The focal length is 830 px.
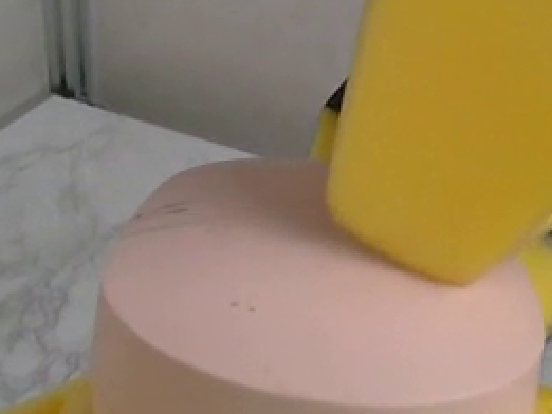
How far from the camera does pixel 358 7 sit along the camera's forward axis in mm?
732

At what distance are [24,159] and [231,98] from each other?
216 millimetres

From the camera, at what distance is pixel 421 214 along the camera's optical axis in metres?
0.07

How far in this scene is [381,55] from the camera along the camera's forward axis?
0.07 meters

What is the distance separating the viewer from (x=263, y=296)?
65mm

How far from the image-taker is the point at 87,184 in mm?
712

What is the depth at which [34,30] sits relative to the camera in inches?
33.13

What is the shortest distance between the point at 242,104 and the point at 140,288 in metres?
0.78

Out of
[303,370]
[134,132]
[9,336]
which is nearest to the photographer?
[303,370]

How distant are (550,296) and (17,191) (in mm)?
620

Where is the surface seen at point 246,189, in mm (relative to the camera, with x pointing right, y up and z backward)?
(-3, 2, -82)

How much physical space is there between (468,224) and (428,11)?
1.7 cm

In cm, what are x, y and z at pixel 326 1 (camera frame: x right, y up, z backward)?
(4.6, 18.6, -74.2)

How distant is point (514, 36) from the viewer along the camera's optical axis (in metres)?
0.06

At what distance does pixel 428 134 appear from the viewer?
0.07m

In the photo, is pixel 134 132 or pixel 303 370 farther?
pixel 134 132

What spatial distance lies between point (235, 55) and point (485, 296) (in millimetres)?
758

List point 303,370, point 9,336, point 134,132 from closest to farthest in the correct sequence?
point 303,370 < point 9,336 < point 134,132

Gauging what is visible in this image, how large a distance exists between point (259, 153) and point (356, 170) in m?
0.79

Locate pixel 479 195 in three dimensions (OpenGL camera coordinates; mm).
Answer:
(16, 1, -65)

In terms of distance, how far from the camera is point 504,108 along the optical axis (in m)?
0.06

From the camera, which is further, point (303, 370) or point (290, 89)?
point (290, 89)
